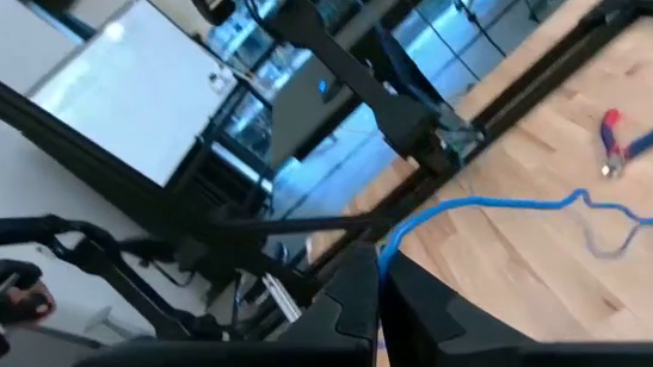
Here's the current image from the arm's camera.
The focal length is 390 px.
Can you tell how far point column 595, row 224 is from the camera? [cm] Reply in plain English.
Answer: Looking through the camera, point column 595, row 224 is about 42 centimetres away.
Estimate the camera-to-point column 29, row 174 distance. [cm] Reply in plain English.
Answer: Along the camera's viewing axis, point column 29, row 174 is 258 centimetres out.
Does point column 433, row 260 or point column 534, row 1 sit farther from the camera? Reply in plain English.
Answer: Of point column 433, row 260 and point column 534, row 1, the one farther from the camera is point column 534, row 1.
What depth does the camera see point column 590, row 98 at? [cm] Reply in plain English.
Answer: Looking through the camera, point column 590, row 98 is about 54 centimetres away.
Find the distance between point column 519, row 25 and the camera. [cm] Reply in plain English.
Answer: Relative to the camera, point column 519, row 25 sits at a depth of 226 centimetres.
